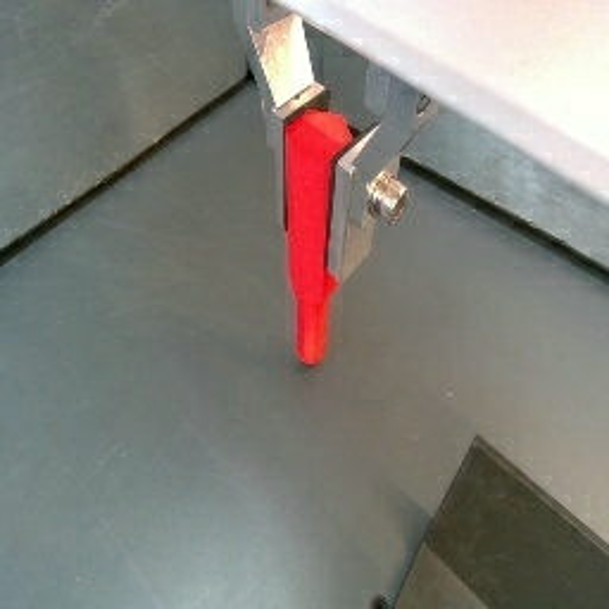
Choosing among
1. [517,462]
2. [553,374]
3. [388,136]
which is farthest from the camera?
[553,374]

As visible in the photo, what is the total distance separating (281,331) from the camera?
21.4 cm

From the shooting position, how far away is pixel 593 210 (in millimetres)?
226

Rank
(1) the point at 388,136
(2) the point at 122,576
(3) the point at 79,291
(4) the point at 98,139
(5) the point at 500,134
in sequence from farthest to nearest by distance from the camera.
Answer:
(4) the point at 98,139 > (3) the point at 79,291 > (2) the point at 122,576 > (1) the point at 388,136 > (5) the point at 500,134

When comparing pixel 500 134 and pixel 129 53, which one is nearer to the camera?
pixel 500 134

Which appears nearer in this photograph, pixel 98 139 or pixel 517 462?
pixel 517 462

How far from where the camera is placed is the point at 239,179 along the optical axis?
0.282 m

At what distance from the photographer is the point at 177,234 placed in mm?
254

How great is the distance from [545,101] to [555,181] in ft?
0.707

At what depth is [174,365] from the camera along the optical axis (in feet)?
0.669

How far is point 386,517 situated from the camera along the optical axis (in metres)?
0.164

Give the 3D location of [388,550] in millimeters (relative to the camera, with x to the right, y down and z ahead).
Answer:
(39, 78, 158)

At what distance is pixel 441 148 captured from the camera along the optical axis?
0.268 meters

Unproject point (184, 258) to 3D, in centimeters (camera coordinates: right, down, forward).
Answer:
(-7.4, -2.4, 24.3)

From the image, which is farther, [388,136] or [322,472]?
[322,472]

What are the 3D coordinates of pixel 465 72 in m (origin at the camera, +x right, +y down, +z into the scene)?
(0.030, -0.032, 0.067)

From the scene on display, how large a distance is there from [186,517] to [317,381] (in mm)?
80

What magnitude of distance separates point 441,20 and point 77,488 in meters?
0.195

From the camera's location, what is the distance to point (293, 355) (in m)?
0.206

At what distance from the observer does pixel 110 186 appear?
0.281 metres

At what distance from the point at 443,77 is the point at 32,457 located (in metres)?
0.210

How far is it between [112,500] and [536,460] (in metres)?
0.199

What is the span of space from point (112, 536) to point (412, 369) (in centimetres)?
15.6
